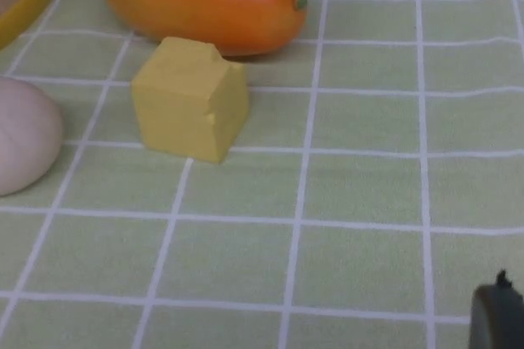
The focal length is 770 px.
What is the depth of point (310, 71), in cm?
36.2
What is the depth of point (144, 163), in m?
0.322
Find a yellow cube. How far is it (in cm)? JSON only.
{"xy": [190, 88], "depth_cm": 30.0}
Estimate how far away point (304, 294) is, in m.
0.268
